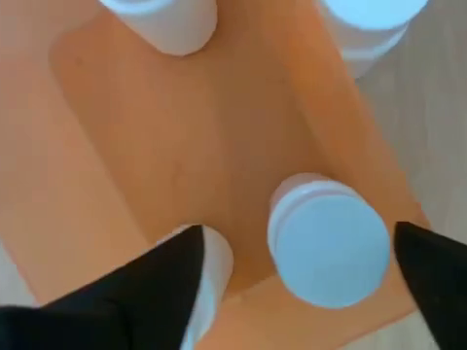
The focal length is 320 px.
Measured sideways from the fingers, the position of the orange basket at <197, 146> is 0.047 meters left.
The planar move that aligns the end effector with the bottle at <373, 19> is 0.021 meters right and 0.068 meters up.
From the wrist cam's viewpoint, getting the tool on the orange basket at <197, 146> means going up.
The axial distance from the jaws to the bottle at <373, 19> is 0.007 meters.
The gripper's remaining advance to be level with the orange basket at <197, 146> is 0.064 meters.
